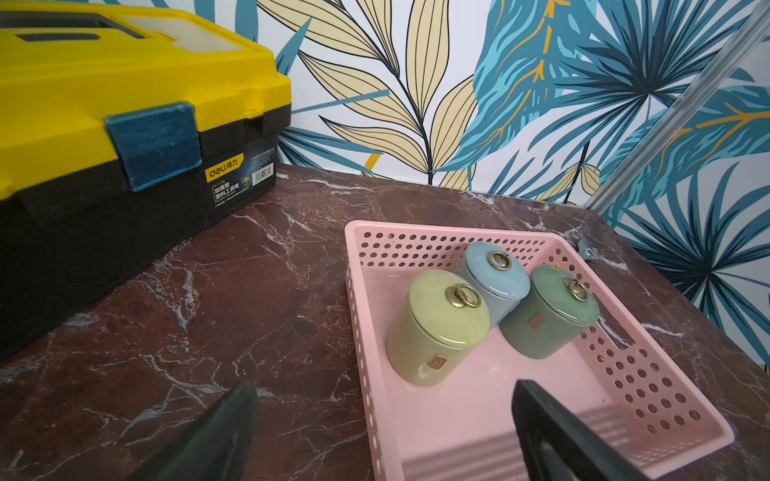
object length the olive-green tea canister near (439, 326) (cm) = 11
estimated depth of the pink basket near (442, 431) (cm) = 26
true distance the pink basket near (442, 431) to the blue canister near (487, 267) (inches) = 6
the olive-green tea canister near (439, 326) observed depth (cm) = 23
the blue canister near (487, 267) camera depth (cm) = 30
